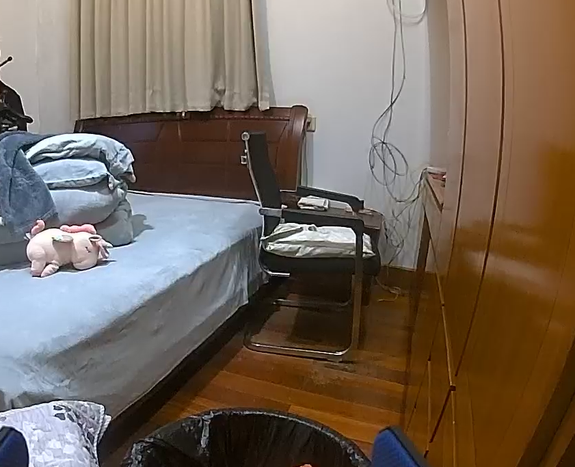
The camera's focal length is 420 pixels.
depth of pixel (304, 320) (meters) ... 2.07
pixel (457, 328) depth value (meters) ... 0.73
spatial distance pixel (269, 127) to pixel (457, 328) (meters) ... 2.01
pixel (111, 79) distance to camera (meters) ... 2.69
pixel (6, 197) vs pixel (269, 127) nearer ... pixel (6, 197)
camera range to pixel (489, 163) (meters) ... 0.62
pixel (357, 290) observed depth (meters) ... 1.67
